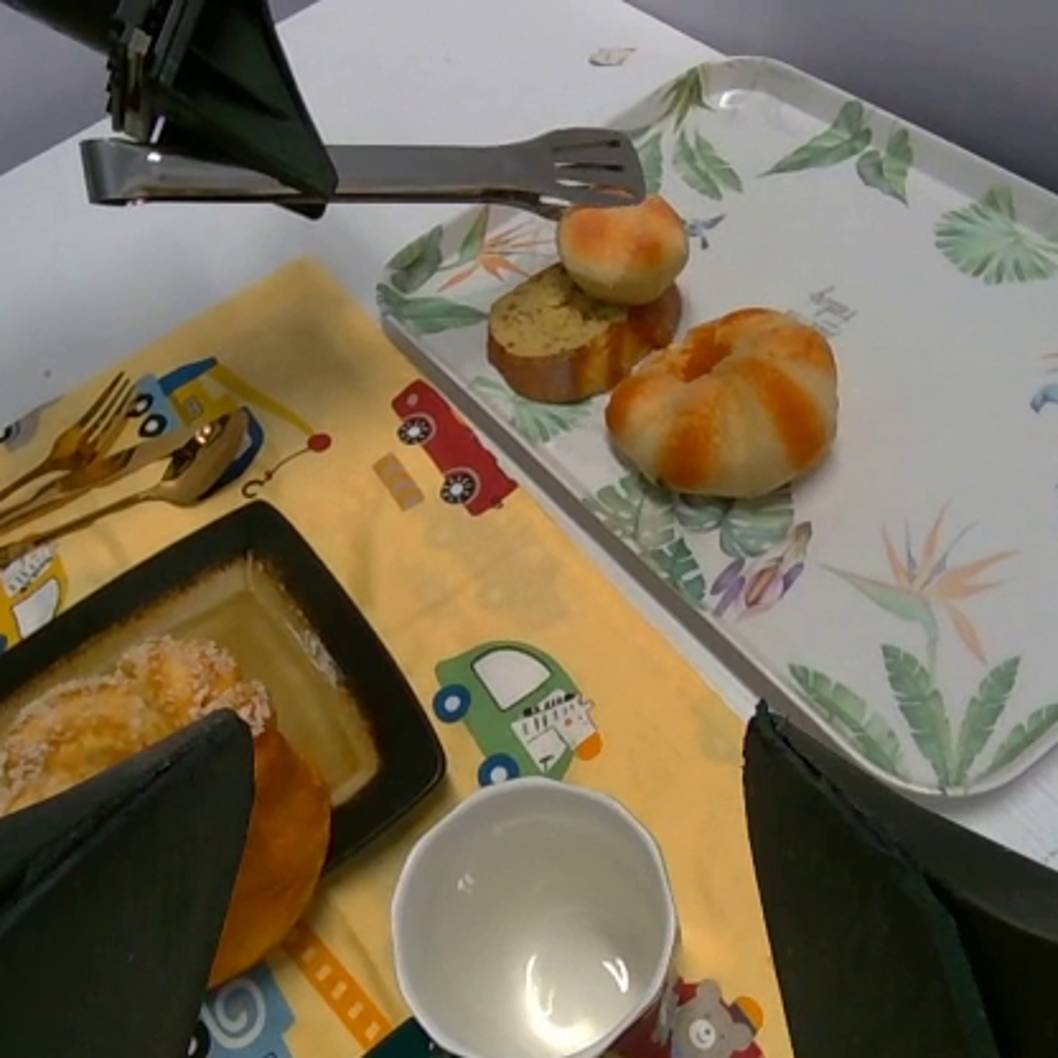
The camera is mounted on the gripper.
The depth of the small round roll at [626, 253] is 49 centimetres.
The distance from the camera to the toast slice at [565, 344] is 51 centimetres.
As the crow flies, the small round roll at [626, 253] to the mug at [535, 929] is 32 centimetres.
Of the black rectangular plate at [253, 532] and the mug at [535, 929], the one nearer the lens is the mug.
